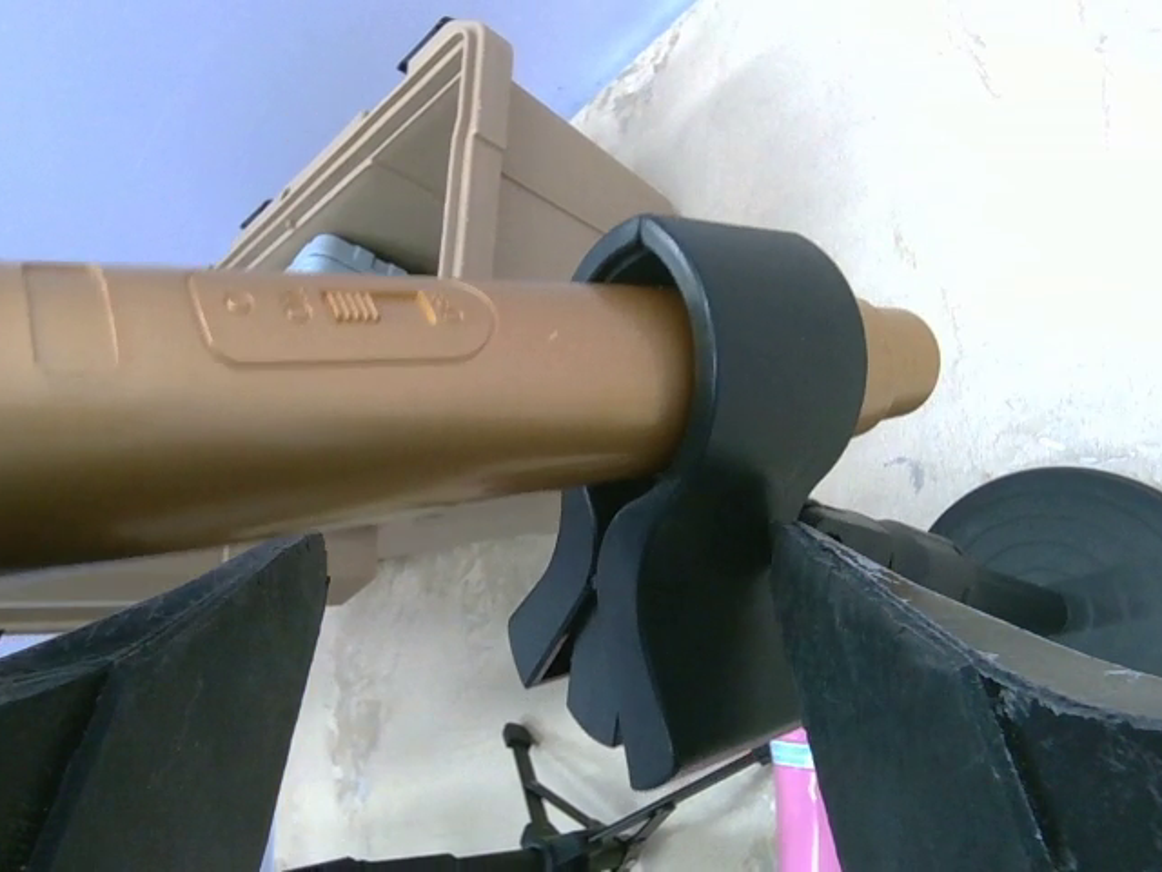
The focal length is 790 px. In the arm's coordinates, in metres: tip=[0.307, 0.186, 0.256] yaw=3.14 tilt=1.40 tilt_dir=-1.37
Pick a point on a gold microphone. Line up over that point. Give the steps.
Gold microphone: at (256, 402)
Going straight down, the gripper lands at: (1045, 718)
Offset right in the picture ≈ 0.025 m (measured parallel to the ground, though from here the point appears left of the landing spot)
Offset up in the picture ≈ 0.003 m
Picture right, in the arm's axes = (cos(yaw), sin(yaw)) = (cos(3.14), sin(3.14)) = (-1.000, 0.002)
Picture up, in the arm's axes = (-sin(yaw), cos(yaw)) = (-0.002, -1.000)
Move = offset right · picture right + offset up · picture up = 0.025 · (-1.000, 0.002) + 0.003 · (-0.002, -1.000) = (-0.025, -0.003) m
Goal = tip + move = (0.307, 0.186) + (-0.025, -0.003) = (0.282, 0.183) m
Distance to move = √((-0.025)² + (-0.003)²) = 0.025 m
Lined up before moving (within 0.02 m)? 0.025 ≥ 0.02, so no
